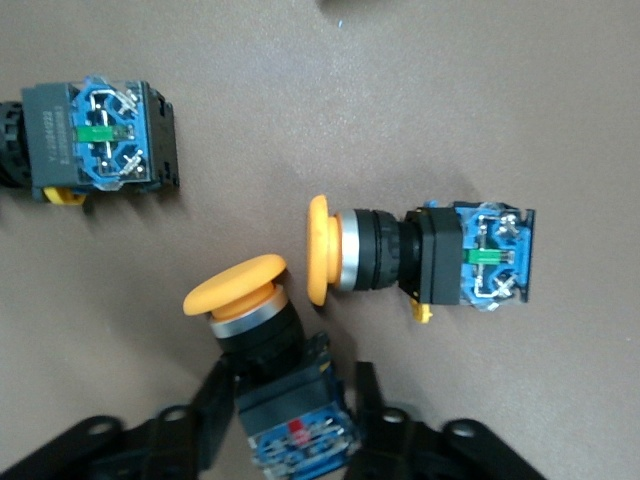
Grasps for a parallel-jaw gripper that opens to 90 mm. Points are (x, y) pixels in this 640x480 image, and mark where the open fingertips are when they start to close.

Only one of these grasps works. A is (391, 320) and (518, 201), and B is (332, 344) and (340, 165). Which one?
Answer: A

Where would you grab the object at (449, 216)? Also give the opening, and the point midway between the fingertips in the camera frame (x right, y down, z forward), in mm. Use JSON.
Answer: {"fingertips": [[401, 338], [412, 171]], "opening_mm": 65, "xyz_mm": [32, 6, 149]}

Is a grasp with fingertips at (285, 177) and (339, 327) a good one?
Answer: No

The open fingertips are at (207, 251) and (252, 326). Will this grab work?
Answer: Yes

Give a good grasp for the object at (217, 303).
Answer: [[209, 249], [249, 327]]

